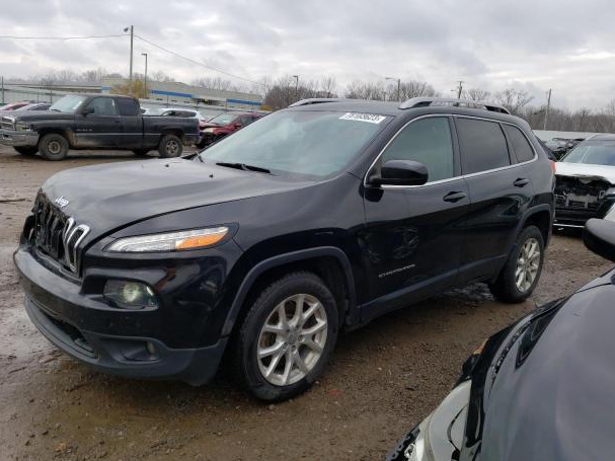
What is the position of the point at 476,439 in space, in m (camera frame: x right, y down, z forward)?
(0.49, 0.61, 1.55)

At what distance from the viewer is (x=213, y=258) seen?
264cm

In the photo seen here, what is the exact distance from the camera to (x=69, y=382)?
10.6 feet

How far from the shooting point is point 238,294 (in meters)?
2.73

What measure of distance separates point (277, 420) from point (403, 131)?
2117 millimetres

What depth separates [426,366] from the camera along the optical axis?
3.76 metres

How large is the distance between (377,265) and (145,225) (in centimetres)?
150

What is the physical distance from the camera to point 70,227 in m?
2.82

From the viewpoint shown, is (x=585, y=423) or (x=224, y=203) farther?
(x=224, y=203)

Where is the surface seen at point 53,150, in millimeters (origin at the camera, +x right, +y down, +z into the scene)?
(-6873, -2164, 14262)

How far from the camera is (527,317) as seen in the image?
2.28 meters

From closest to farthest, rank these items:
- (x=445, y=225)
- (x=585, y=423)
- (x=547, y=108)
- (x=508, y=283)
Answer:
1. (x=585, y=423)
2. (x=445, y=225)
3. (x=508, y=283)
4. (x=547, y=108)

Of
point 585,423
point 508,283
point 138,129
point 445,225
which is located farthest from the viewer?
point 138,129

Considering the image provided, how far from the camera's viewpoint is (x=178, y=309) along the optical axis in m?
2.58

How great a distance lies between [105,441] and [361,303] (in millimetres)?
1663

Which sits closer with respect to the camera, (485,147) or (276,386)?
(276,386)

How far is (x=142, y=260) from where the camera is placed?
2.56 metres

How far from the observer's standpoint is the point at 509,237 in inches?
183

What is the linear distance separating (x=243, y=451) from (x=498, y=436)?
1580 mm

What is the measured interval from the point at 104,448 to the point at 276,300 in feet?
3.69

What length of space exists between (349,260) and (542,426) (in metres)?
1.85

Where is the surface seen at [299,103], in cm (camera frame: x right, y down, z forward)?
(-7, -112, 469)

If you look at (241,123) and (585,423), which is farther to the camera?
(241,123)
